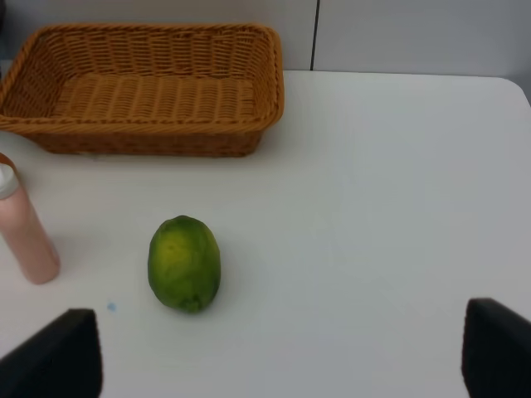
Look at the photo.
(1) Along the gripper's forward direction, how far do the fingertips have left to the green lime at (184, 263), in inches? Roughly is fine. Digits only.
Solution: 9
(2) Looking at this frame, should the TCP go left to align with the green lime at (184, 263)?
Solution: Yes
